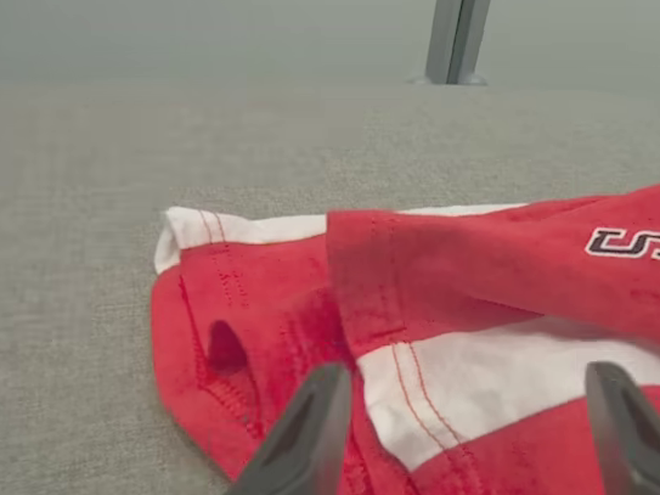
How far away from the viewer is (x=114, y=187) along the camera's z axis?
10.78 inches

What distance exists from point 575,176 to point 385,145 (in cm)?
10.0

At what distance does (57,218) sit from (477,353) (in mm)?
172

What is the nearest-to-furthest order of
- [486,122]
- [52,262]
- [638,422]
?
[638,422]
[52,262]
[486,122]

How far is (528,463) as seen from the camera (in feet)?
0.457

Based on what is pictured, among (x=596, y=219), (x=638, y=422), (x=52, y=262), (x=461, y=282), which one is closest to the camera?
(x=638, y=422)

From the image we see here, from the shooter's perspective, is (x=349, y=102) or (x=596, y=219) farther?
(x=349, y=102)

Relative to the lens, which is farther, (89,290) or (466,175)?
(466,175)

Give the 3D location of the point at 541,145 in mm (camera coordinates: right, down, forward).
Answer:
(118, -59, 331)

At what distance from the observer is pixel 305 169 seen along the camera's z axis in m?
0.293

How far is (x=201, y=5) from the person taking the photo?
62.6 centimetres

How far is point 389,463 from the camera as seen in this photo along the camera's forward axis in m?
0.159

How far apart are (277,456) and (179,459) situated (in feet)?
0.332

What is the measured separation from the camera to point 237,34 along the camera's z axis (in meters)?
0.646

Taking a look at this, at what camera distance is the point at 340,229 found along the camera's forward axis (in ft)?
0.536

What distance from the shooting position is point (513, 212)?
25.0 centimetres

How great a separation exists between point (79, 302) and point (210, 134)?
0.402 ft

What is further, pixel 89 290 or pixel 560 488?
pixel 89 290

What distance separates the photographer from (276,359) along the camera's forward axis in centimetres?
16.9

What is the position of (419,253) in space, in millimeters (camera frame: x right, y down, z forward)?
(24, 1, 160)

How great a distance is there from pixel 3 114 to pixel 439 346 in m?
0.248

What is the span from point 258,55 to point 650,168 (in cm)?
44.6

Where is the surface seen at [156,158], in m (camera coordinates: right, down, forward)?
(-0.073, -0.037, 0.294)
